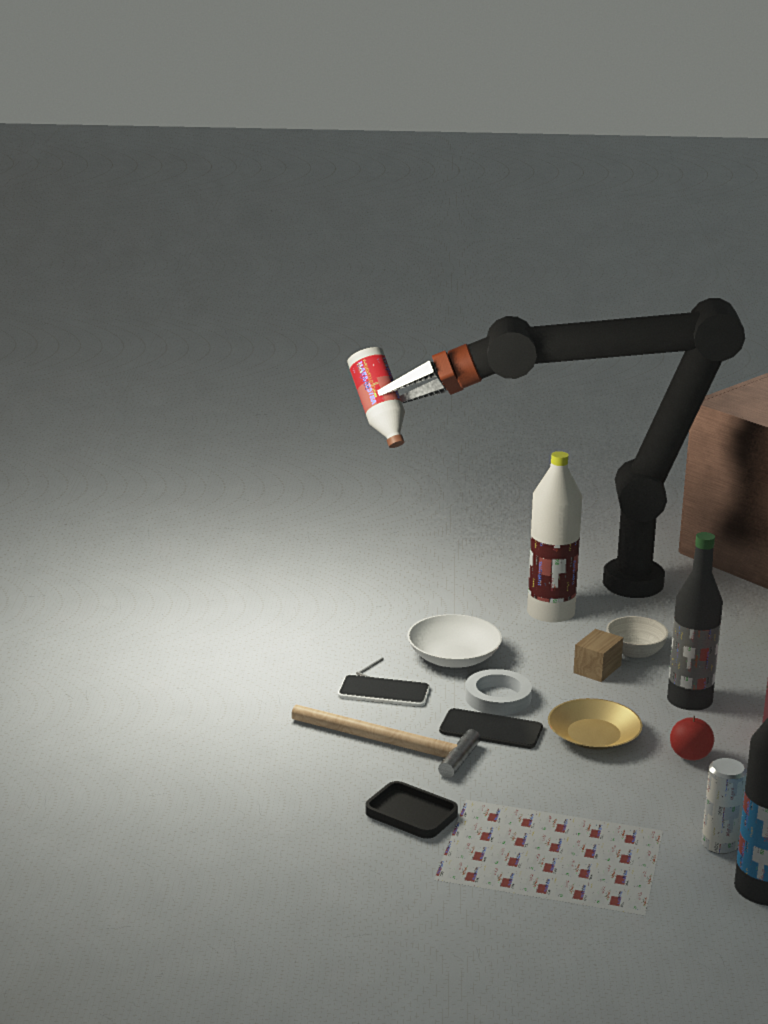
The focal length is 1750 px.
**Question:** Estimate how far the bowl at x=454, y=640 lies from the tray at x=411, y=809 in the physical scene. A rough figure will do. Tell me briefly.
**Answer:** That's roughly 0.5 metres.

**Question:** does the tray at x=411, y=809 exceed 1 metre in distance from the camera
Write 1 for yes and 0 for no.
**Answer:** 1

**Question:** How far is the spot at x=557, y=506 from where the picture was taken? A rough figure will do. Tell me briefly.
**Answer:** 3.1 metres from the camera.

**Question:** How far does the camera sit from the phone at x=384, y=690? A rough figure will do. Tell me briefly.
**Answer:** 2.9 metres or so.

**Question:** Work out how far the spot at x=637, y=643 is from the spot at x=461, y=757. A rough figure will do. Tell me briefly.
**Answer:** The distance is about 0.5 metres.

**Question:** how far apart the phone at x=384, y=690 and the spot at x=118, y=426
A rough figure will do. Tell me briefly.
**Answer:** approx 1.4 metres

